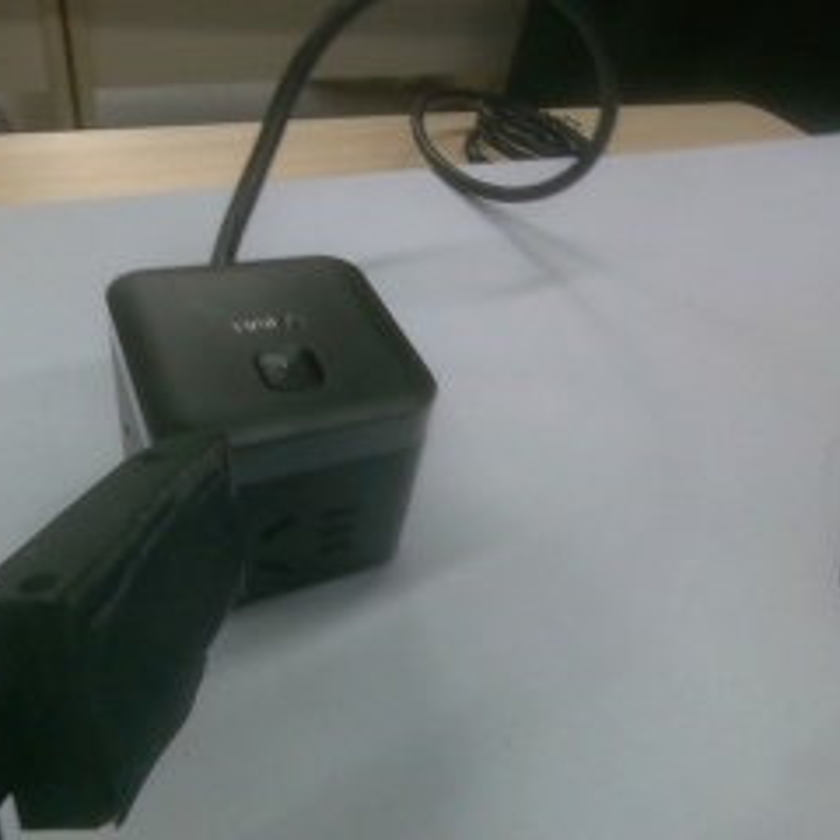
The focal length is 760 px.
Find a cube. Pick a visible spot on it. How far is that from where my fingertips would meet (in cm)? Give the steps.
Where the fingertips would meet: at (534, 470), depth: about 11.4 cm
Cube: at (271, 411), depth: about 14.8 cm
Ahead = object depth - fingertip depth = 14.8 - 11.4 = 3.4 cm
Right of the fingertips: about -4.8 cm
Down from the fingertips: about -0.9 cm
Distance = sqrt(ahead^2 + right^2 + down^2) = sqrt(3.4^2 + (-4.8)^2 + (-0.9)^2) = 6.0 cm
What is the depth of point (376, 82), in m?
1.57
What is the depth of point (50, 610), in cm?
6.0
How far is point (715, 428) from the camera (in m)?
0.27
